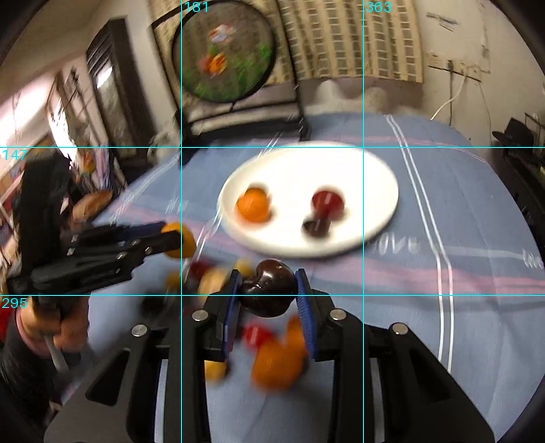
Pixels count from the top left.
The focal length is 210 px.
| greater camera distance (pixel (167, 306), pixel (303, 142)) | Pixel (303, 142) |
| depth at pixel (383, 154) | 34cm |
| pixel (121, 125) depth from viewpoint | 124cm |
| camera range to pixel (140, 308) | 22cm |
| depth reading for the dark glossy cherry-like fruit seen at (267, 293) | 10cm |
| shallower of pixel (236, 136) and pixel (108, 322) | Pixel (108, 322) |
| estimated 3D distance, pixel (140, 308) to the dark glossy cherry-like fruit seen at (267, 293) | 22cm |
